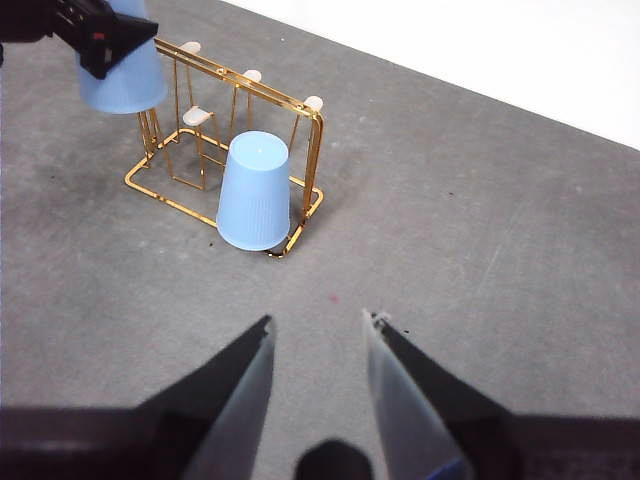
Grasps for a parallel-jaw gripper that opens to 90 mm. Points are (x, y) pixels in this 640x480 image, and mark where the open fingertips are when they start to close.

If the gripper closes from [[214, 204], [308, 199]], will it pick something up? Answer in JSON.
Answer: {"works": false, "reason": "slips"}

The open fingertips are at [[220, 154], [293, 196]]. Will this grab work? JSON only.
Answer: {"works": true}

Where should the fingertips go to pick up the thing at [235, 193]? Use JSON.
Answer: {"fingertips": [[214, 174], [299, 182]]}

